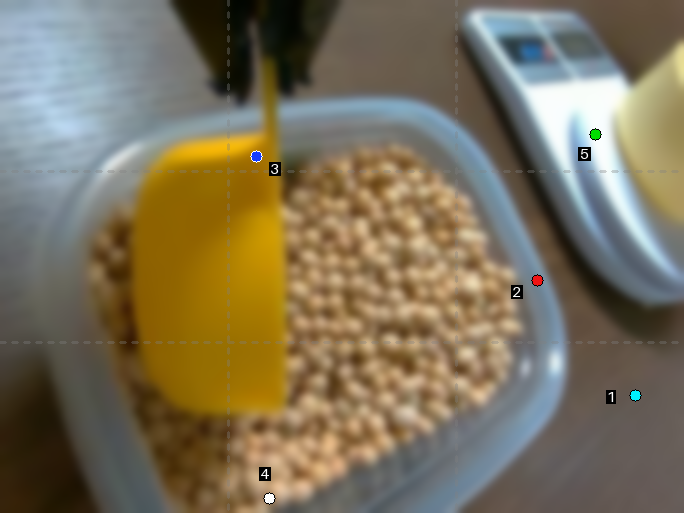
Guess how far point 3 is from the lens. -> About 9.4 centimetres
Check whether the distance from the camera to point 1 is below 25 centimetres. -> No
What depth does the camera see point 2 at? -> About 20.5 centimetres
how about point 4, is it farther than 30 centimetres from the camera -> No
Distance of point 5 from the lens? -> About 35.7 centimetres
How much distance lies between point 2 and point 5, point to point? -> About 19.4 centimetres
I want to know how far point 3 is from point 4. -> About 9.8 centimetres
